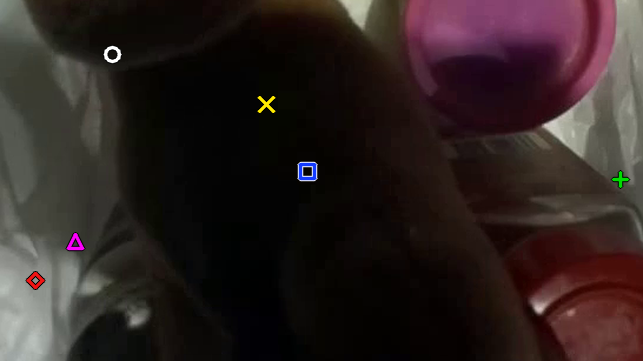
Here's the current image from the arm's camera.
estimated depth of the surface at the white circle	14.2 cm
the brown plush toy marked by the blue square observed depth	13.9 cm
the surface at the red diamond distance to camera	23.4 cm
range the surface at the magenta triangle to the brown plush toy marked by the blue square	11.2 cm
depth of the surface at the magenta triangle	23.1 cm
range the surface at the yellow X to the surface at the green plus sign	15.0 cm
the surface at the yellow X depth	14.2 cm
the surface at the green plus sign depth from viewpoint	25.5 cm
